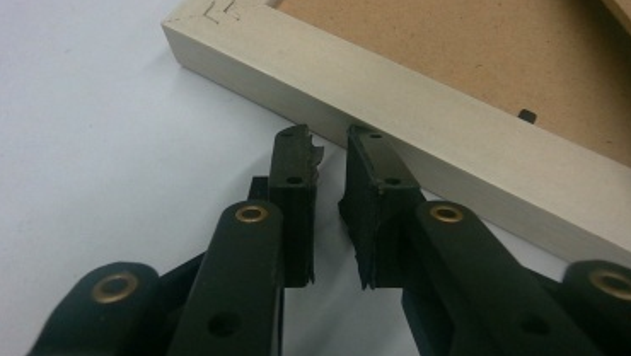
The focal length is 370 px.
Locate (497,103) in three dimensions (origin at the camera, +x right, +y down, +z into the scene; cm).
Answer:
(5.8, -2.4, 11.9)

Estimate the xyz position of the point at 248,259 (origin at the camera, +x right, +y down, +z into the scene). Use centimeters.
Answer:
(-1.1, 1.4, 6.1)

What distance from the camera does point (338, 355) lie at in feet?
0.309

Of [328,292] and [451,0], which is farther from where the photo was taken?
[451,0]

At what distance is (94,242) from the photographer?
103 mm

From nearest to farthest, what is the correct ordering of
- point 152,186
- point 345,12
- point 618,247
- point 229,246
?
point 229,246 → point 618,247 → point 152,186 → point 345,12

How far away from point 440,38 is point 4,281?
6.11 inches

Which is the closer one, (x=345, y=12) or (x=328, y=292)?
(x=328, y=292)

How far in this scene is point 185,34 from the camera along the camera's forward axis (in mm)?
117

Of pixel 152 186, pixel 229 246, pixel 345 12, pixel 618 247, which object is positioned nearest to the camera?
pixel 229 246

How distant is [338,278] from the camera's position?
0.335 feet

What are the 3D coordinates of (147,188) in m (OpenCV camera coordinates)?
(-0.051, 0.003, 0.111)

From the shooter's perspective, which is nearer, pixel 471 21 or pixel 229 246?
pixel 229 246

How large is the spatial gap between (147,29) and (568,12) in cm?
16.0

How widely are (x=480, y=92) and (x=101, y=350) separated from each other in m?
0.120

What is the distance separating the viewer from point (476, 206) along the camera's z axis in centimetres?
10.1

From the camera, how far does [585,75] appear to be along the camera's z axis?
4.97 inches

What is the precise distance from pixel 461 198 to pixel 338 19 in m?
0.076

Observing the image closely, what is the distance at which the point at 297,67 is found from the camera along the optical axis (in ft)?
0.345

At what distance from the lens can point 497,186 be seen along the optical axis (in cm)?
9.3

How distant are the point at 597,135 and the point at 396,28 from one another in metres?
0.073

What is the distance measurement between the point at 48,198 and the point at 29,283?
25mm

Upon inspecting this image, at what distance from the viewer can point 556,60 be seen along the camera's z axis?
129 mm
